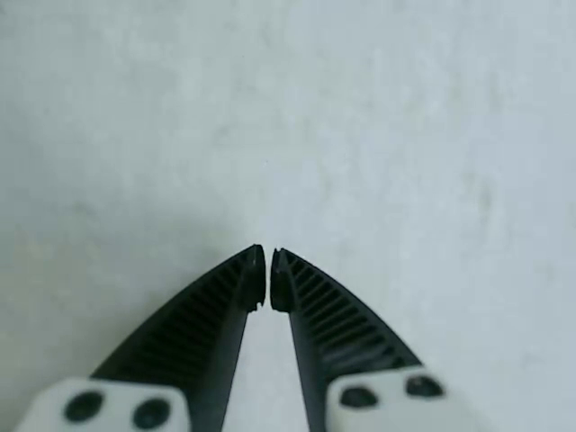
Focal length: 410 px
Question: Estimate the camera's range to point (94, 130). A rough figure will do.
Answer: Maybe 14 centimetres.

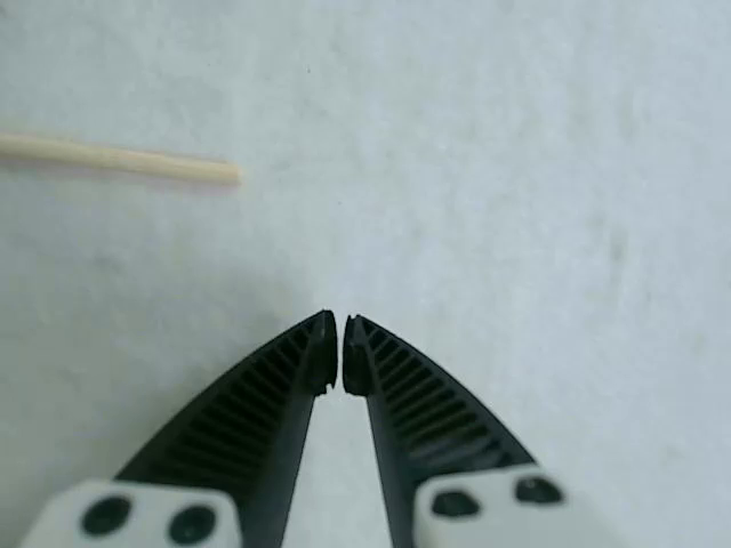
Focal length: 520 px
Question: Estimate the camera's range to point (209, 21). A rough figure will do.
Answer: Maybe 17 centimetres.

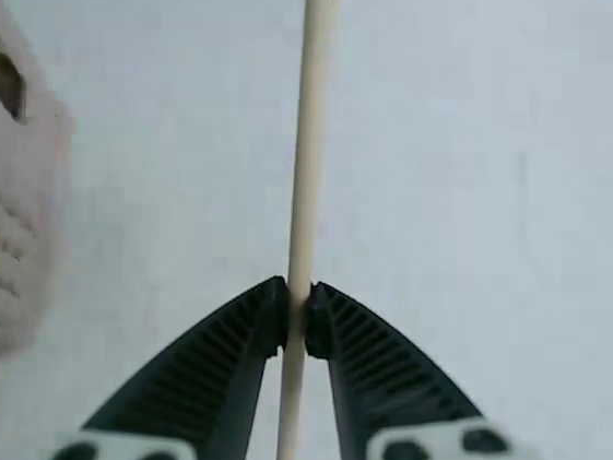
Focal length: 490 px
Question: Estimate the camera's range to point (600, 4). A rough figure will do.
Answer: Maybe 41 centimetres.

